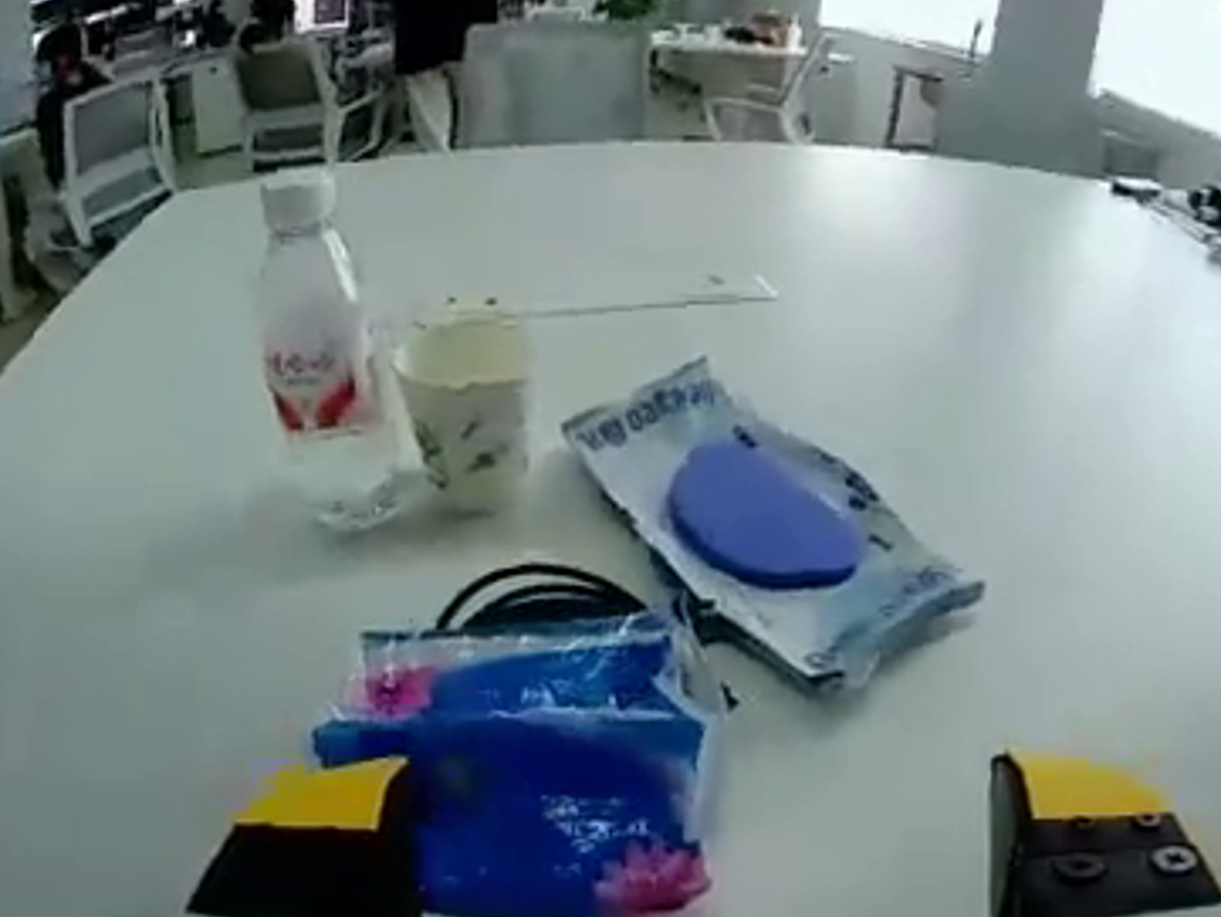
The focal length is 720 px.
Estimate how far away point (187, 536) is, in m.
0.314
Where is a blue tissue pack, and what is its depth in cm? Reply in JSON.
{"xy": [830, 631], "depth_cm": 30.2}
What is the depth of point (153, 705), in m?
0.231
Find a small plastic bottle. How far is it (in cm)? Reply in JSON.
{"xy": [319, 356], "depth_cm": 27.5}
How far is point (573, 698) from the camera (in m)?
0.233
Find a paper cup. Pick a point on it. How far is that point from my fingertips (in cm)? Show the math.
Where the fingertips would meet: pixel (690, 727), depth ≈ 12.4 cm
Paper cup: pixel (468, 451), depth ≈ 32.6 cm
Ahead = object depth - fingertip depth = 32.6 - 12.4 = 20.2 cm
Right of the fingertips ≈ -10.9 cm
Down from the fingertips ≈ -5.1 cm
Distance = √(ahead² + right² + down²) = √(20.2² + (-10.9)² + (-5.1)²) = 23.5 cm
